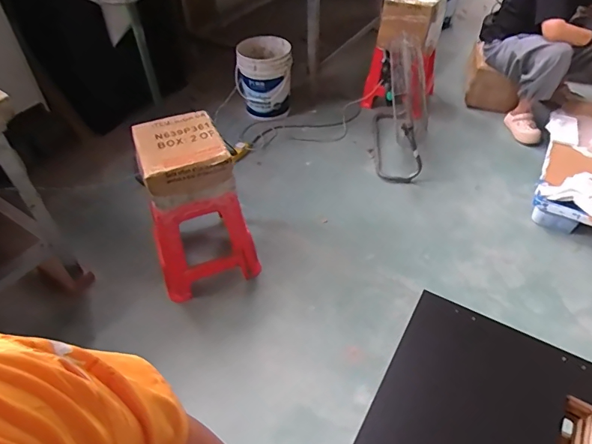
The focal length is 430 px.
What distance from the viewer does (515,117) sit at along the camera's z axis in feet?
8.074

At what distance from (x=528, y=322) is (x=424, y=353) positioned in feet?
3.398

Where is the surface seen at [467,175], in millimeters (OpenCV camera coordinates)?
(912, -245, 2287)

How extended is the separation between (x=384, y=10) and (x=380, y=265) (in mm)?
1417

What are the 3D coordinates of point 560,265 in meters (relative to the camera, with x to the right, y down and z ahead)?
(1.135, 0.185, 1.844)

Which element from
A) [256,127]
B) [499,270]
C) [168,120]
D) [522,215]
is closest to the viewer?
[168,120]

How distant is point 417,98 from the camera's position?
2241 mm

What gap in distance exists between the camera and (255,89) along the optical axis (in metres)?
2.369

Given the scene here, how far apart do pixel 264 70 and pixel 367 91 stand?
1.992ft

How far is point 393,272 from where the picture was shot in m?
1.689

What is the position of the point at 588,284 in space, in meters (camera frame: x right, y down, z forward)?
(1.211, 0.259, 1.776)

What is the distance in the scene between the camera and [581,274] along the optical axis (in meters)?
1.800

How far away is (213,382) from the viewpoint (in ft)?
4.839

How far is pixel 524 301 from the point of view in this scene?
5.538ft

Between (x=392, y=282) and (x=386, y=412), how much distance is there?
984 millimetres

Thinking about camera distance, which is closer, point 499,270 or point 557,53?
point 499,270

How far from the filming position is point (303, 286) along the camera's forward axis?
5.510 ft

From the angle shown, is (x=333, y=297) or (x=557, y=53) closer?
(x=333, y=297)

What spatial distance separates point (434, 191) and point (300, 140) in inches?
29.91

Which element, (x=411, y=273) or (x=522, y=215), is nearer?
(x=411, y=273)

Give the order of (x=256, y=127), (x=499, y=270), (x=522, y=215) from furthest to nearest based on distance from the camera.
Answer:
(x=256, y=127), (x=522, y=215), (x=499, y=270)

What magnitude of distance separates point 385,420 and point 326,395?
77.2 cm

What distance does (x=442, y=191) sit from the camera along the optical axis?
214.5cm
